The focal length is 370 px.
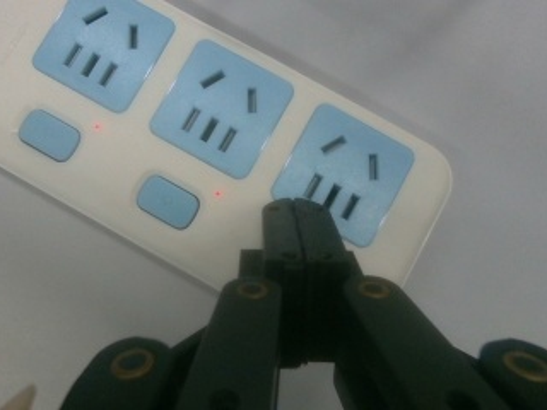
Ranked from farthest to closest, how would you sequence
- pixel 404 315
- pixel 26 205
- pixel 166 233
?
pixel 26 205 → pixel 166 233 → pixel 404 315

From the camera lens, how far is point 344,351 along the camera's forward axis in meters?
0.074

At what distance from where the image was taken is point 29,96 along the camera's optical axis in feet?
0.365

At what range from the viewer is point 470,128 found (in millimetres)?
149

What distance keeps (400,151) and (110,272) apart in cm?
11.0

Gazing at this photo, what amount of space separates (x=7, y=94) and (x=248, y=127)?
7.5cm

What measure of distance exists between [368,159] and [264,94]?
1.49 inches

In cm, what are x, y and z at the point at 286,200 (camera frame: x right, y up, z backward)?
(0.4, 0.1, -11.3)

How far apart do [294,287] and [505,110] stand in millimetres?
127

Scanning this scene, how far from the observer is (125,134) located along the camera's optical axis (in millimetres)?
112

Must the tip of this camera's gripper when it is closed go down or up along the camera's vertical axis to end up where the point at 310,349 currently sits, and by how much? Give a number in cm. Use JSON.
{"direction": "down", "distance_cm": 2.5}

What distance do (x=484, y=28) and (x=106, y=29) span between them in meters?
0.144

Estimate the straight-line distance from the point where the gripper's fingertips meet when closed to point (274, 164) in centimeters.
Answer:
1.9

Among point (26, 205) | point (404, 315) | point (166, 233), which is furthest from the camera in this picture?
point (26, 205)

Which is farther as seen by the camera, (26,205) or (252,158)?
(26,205)

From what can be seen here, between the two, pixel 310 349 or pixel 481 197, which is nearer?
pixel 310 349

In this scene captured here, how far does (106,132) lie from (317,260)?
77 mm

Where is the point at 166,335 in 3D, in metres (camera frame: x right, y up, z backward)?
(-0.040, -0.048, -0.136)

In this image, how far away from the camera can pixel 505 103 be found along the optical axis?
151 millimetres

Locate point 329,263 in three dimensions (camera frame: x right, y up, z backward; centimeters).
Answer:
(1.1, -1.2, -7.7)

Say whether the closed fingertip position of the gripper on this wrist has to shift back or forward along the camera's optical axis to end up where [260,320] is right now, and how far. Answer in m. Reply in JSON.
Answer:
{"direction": "back", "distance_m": 0.050}

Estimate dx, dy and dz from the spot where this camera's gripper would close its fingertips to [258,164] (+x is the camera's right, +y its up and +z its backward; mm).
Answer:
(-9, 19, -1)

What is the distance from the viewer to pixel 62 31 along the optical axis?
113 mm

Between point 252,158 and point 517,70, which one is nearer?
point 252,158

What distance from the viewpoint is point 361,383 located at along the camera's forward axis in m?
0.066

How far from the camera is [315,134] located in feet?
0.378

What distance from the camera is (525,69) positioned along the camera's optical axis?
15.3 centimetres
